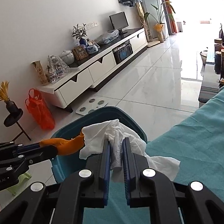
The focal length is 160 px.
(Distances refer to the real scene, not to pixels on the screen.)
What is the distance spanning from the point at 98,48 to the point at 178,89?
44.08 inches

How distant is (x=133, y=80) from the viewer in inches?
73.74

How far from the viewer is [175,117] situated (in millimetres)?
1210

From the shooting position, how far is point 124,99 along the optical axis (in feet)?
5.296

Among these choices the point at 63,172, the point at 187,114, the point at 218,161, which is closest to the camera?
the point at 218,161

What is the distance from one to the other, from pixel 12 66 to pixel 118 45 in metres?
1.414

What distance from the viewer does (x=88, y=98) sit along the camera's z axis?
181.4cm

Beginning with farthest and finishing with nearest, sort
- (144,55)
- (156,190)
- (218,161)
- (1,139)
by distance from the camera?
(144,55) > (1,139) > (218,161) > (156,190)

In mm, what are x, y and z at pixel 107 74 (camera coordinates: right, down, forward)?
(-61, -482, 1962)

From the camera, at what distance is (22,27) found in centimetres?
130.0

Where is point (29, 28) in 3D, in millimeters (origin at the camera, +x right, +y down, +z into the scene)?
(-922, -906, 1356)

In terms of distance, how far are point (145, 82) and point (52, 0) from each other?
5.075 feet

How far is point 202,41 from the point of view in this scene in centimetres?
231.5

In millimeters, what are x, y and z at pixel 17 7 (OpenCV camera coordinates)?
(-1037, -1117, 1161)

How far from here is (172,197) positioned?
0.061 metres

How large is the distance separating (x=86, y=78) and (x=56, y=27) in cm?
75.7

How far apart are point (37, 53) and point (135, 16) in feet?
7.194

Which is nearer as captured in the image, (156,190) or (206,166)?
(156,190)

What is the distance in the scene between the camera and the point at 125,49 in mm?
2132

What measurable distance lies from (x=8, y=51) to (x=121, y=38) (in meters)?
1.571

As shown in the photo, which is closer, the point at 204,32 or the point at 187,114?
the point at 187,114

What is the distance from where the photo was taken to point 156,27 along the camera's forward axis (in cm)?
264.2

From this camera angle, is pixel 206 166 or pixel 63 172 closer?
pixel 206 166
